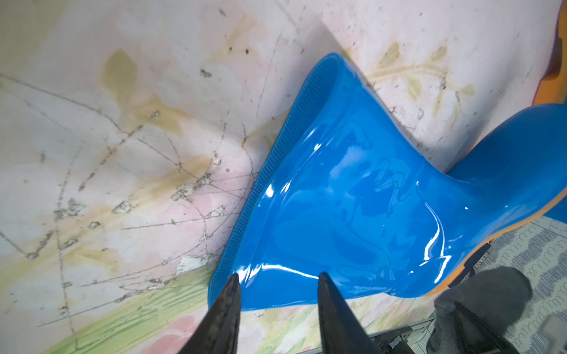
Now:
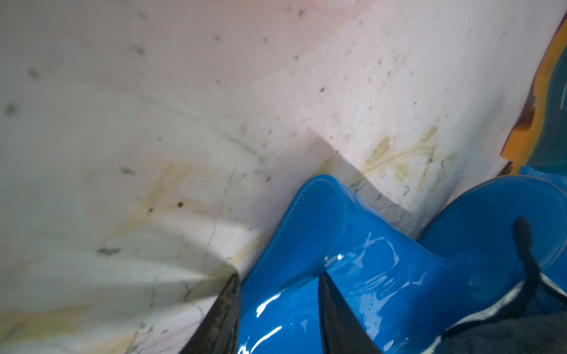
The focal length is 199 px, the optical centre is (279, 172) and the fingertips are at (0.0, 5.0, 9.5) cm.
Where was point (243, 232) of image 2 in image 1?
[283, 96]
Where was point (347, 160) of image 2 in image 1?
[362, 55]
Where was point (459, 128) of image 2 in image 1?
[471, 57]
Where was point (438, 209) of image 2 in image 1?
[457, 154]
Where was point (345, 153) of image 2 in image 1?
[361, 47]
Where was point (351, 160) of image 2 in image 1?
[366, 56]
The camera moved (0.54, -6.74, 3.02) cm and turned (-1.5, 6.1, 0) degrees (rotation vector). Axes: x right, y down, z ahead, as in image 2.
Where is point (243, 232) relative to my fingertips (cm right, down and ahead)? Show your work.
Match in image 1: (283, 96)
Lens distortion: small
Corrected for the turn = (283, 96) rotated by (1.5, -6.1, 0) degrees = (262, 90)
Shift in y = 90 − 232 = -142 px
Pixels from centre = 90 − 172 = -82 px
Depth = (focal length × move down − pixels from centre × move ahead) / shift = (199 × (-6.74) − (-82) × 3.02) / (-142) = (-1341.26 − (-247.64)) / (-142) = -1093.62 / (-142) = 7.7 cm
Right of the camera = (x − centre x) × depth / focal length = (243 − 279) × 7.7 / 199 = -1.4 cm
Down from the camera = (y − centre y) × depth / focal length = (232 − 172) × 7.7 / 199 = 2.3 cm
From the fingertips = (right, down, depth) − fingertips = (-1.4, 2.3, 7.7) − (0.0, 5.0, 9.5) = (-1.4, -2.7, -1.8) cm
Between the fingers? no
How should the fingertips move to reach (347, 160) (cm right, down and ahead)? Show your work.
Match in image 1: (362, 55)
Lens distortion: small, but non-square pixels can throw off triangulation
Depth by eye ≈ 10.0 cm
Right of the camera = (x − centre x) × depth / focal length = (347 − 279) × 10.0 / 199 = 3.4 cm
Down from the camera = (y − centre y) × depth / focal length = (160 − 172) × 10.0 / 199 = -0.6 cm
From the fingertips = (right, down, depth) − fingertips = (3.4, -0.6, 10.0) − (0.0, 5.0, 9.5) = (3.4, -5.6, 0.5) cm
Between the fingers? no
